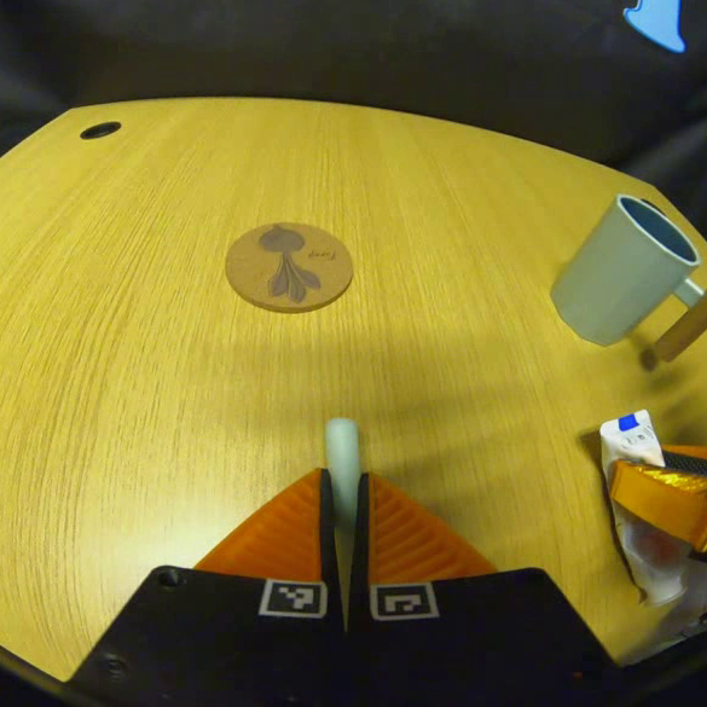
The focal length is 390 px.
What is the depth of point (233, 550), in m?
0.086
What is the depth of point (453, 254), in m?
0.273
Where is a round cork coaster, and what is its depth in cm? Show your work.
Position in the image: (288, 260)
Edge pixels: (225, 267), (351, 267)
Span in pixels = 351 - 225 = 126 px
Actual span: about 7.8 cm
Distance from the camera = focal length * actual span / span in pixels = 390 * 7.8 / 126 = 24.1 cm
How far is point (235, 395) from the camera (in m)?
0.179
